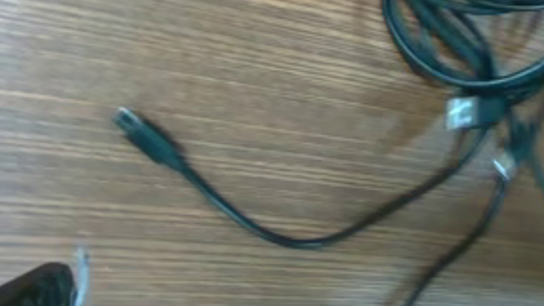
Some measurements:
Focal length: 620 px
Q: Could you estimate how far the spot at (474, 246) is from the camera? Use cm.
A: around 26.9 centimetres
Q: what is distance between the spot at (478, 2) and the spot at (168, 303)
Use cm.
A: around 16.9 centimetres
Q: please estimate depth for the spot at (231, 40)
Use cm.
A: around 23.5 centimetres
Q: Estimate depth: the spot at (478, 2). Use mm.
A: around 247 millimetres
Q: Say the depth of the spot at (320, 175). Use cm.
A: around 24.8 centimetres
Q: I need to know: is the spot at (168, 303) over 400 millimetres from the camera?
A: no
